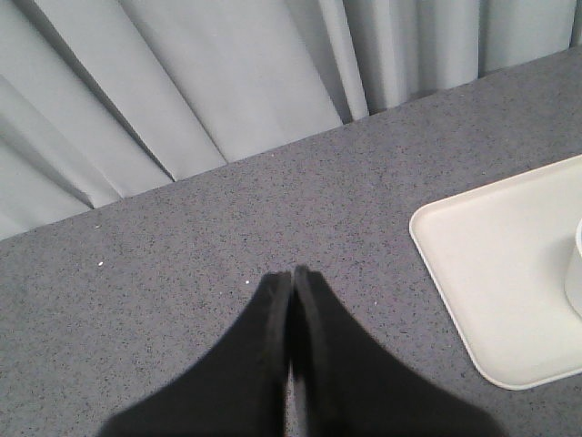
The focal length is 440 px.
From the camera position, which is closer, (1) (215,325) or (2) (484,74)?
(1) (215,325)

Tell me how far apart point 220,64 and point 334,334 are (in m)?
0.555

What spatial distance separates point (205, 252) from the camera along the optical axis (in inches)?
23.40

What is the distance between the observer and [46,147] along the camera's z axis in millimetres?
625

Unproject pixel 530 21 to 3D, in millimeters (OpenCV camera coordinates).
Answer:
(333, -246, 627)

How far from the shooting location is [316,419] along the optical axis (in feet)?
0.226

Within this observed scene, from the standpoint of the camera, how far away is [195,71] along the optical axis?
1.960 ft

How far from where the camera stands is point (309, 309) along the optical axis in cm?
9.6

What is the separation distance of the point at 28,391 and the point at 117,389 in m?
0.123

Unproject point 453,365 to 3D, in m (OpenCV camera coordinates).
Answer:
(0.151, 0.156, 0.421)

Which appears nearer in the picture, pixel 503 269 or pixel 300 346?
pixel 300 346

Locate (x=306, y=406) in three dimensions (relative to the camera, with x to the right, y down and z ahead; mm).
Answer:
(3, 41, 89)

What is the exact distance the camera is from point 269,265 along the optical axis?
0.553 metres

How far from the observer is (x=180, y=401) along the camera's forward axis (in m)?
0.063

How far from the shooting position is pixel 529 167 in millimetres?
539

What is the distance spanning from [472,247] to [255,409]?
475 millimetres

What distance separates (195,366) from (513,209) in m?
0.506

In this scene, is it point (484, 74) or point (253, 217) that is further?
point (484, 74)

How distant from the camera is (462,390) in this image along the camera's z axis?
1.330 feet

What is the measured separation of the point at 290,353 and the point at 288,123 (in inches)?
22.87

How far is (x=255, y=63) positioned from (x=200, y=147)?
0.507ft

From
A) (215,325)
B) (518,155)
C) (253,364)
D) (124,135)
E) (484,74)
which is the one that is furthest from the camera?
(484,74)

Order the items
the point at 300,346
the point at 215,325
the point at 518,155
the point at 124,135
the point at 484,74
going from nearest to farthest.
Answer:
1. the point at 300,346
2. the point at 215,325
3. the point at 518,155
4. the point at 124,135
5. the point at 484,74
